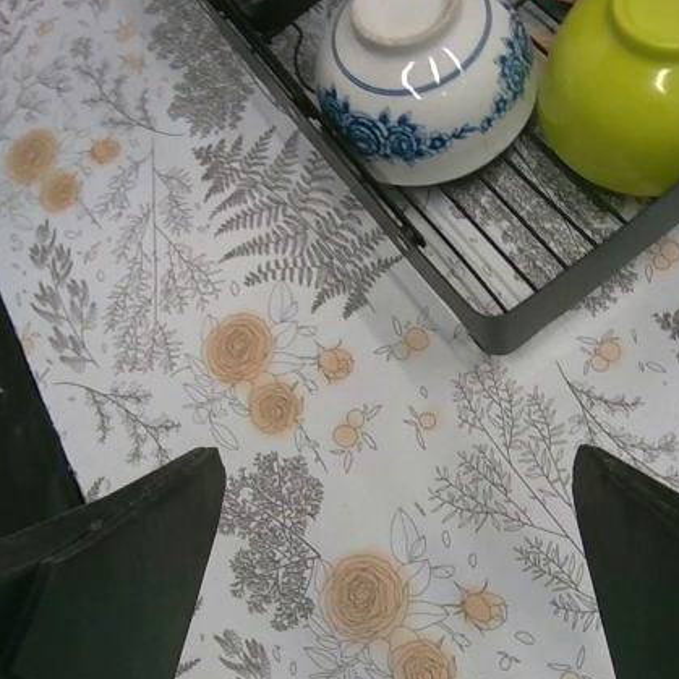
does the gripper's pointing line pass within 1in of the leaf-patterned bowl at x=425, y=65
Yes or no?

Yes

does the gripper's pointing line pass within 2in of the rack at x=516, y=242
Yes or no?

No

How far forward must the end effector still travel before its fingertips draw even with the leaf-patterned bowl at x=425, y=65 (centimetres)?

Roughly 20.7cm ahead of the tips.

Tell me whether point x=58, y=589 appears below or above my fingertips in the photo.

In the photo, point x=58, y=589 is below the fingertips.

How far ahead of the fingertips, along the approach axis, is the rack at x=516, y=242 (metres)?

0.184m along the approach axis.

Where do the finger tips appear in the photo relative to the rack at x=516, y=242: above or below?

In the photo, the finger tips are below the rack at x=516, y=242.

